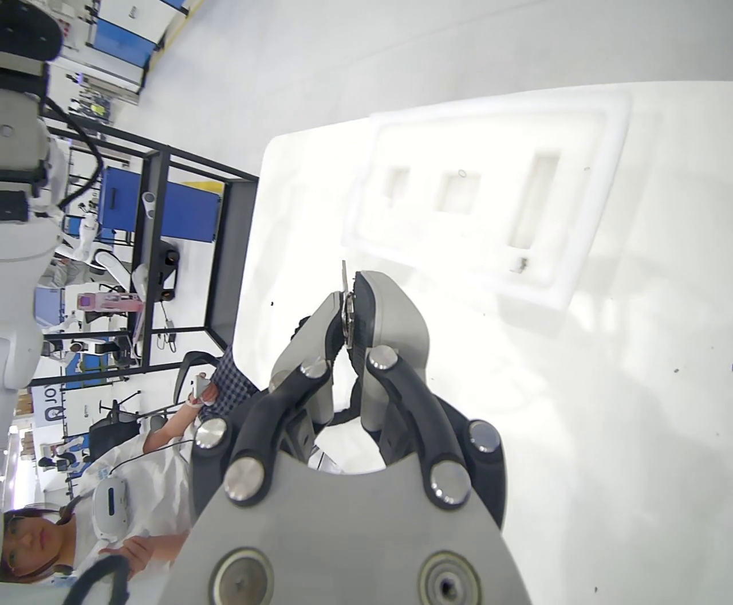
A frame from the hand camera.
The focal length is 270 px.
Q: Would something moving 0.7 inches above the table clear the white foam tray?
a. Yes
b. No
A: b.
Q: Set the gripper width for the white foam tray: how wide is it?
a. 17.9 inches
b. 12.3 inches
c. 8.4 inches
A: c.
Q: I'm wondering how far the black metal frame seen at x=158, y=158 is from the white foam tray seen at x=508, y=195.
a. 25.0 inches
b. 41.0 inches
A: b.
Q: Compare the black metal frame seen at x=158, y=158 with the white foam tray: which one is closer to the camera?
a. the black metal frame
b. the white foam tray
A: b.
